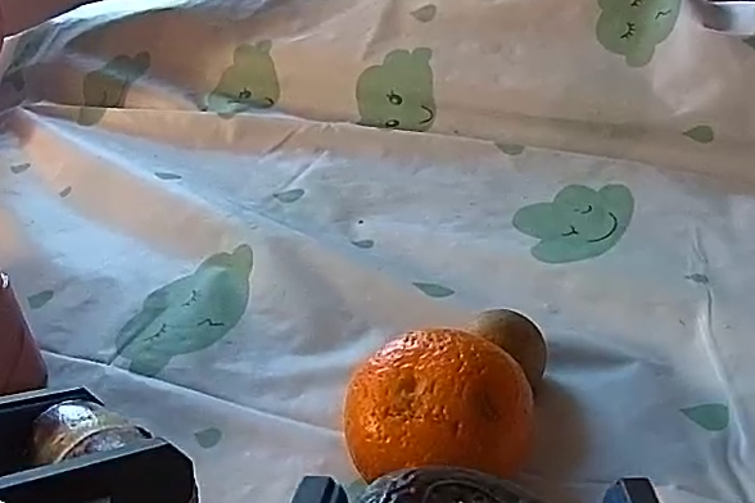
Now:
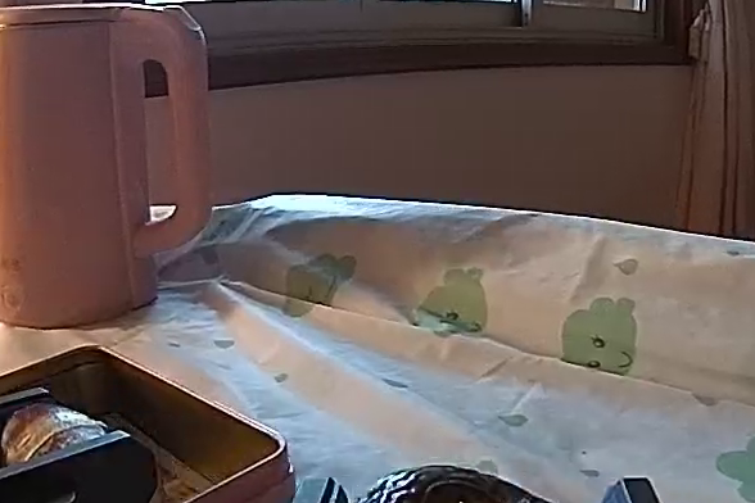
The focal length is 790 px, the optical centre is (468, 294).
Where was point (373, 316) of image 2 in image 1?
[163, 109]
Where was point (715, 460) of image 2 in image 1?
[513, 214]
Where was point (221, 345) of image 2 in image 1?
[16, 171]
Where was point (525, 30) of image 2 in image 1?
out of view
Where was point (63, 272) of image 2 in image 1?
out of view
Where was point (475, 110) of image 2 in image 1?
out of view
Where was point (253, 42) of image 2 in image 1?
out of view
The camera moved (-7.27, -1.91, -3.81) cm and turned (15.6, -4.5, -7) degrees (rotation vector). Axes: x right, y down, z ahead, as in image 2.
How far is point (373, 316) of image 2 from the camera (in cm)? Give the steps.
Match in image 1: (163, 109)
Lens distortion: too large to triangulate
Depth by eye ≈ 47.5 cm
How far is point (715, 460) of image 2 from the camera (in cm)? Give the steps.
Match in image 1: (513, 214)
Lens distortion: too large to triangulate
Depth by eye ≈ 34.7 cm
